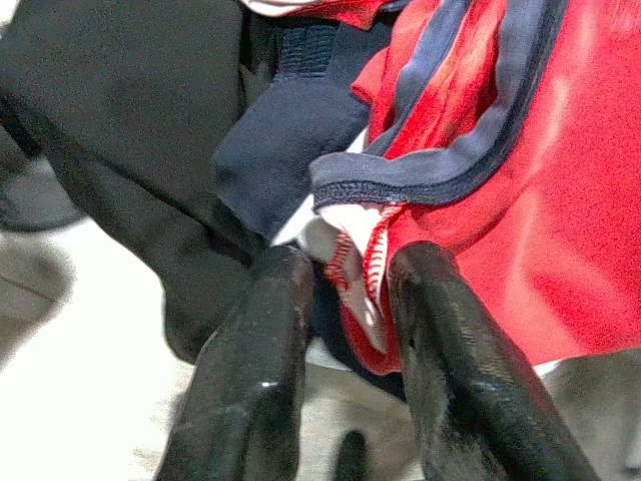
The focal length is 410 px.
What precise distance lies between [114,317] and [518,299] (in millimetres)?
710

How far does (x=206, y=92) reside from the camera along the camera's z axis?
7.86 inches

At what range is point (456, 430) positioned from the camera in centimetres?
6.0

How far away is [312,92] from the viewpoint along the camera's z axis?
173 millimetres

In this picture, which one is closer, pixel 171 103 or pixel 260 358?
pixel 260 358

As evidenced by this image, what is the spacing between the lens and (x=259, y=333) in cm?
6.4

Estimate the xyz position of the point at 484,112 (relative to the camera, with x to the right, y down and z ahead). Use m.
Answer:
(0.050, -0.040, 0.127)

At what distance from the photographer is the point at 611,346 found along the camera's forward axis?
10.6cm

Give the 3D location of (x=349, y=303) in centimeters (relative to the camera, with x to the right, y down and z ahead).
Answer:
(0.7, 1.7, 11.4)

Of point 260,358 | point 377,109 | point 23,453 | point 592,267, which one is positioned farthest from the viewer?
point 23,453

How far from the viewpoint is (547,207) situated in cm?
11.6

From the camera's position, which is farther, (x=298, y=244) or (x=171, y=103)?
(x=171, y=103)

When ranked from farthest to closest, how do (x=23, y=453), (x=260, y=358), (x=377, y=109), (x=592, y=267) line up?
(x=23, y=453) → (x=377, y=109) → (x=592, y=267) → (x=260, y=358)

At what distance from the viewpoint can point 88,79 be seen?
18.9cm

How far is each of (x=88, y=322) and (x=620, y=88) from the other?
29.73 inches

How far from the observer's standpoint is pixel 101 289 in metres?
0.692

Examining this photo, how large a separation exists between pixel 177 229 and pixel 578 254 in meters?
0.162

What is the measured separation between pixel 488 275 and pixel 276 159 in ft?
0.293

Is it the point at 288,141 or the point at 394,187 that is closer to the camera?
the point at 394,187

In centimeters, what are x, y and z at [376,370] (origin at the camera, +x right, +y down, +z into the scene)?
(1.4, 3.5, 10.9)

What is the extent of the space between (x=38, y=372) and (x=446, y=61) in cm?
74.7

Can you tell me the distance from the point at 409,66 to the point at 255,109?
2.64 inches

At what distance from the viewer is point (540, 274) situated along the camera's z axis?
11.4 cm
